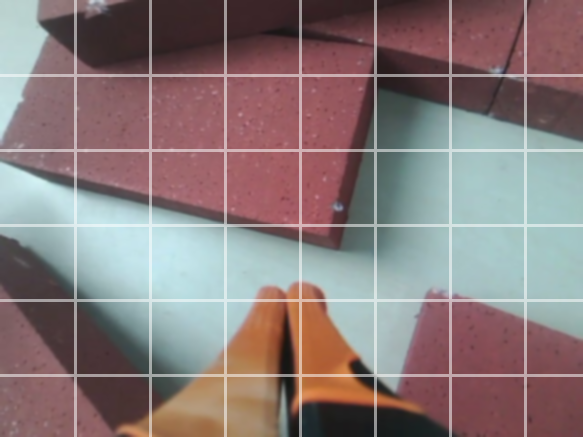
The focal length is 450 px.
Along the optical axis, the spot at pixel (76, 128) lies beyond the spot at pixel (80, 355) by sixty-nine millimetres.
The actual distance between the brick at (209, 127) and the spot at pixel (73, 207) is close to one hundred forty millimetres.
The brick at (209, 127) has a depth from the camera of two hundred eighty millimetres.
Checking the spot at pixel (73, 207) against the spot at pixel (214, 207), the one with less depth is the spot at pixel (214, 207).
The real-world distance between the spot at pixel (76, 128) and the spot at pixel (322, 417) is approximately two hundred ninety-two millimetres.
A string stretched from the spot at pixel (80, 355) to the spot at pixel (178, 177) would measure one hundred eleven millimetres.
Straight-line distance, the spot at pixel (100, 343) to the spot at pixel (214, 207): one hundred one millimetres.
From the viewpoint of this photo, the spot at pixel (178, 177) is two hundred seventy-six millimetres away.
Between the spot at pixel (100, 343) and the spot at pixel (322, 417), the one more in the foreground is the spot at pixel (322, 417).
